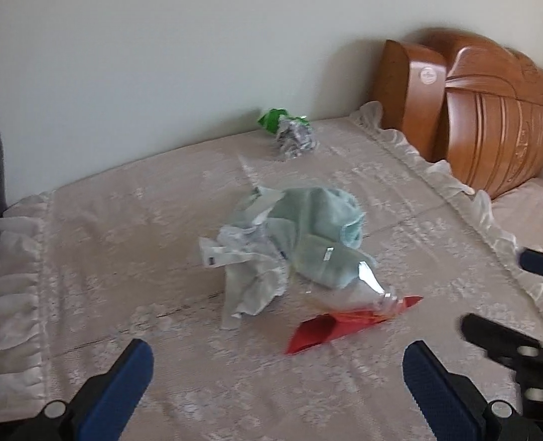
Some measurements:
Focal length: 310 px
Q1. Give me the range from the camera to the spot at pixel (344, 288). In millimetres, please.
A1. 311 millimetres.

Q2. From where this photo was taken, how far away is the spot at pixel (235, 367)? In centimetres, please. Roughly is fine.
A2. 24 centimetres.

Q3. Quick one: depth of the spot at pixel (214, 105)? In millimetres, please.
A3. 488 millimetres.

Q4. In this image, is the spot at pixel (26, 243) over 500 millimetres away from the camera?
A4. No.

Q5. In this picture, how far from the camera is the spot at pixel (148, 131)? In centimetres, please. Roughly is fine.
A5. 46 centimetres.

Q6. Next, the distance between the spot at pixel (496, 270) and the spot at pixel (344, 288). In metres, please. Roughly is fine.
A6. 0.24 metres.

